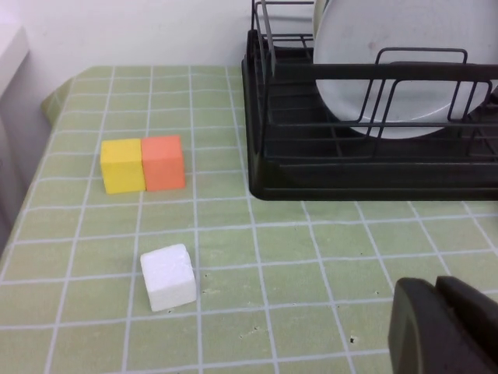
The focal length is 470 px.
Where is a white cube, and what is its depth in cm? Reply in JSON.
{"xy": [168, 276], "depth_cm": 34.4}
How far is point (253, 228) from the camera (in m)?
0.425
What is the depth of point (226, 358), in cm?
32.6
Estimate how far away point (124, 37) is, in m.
0.685
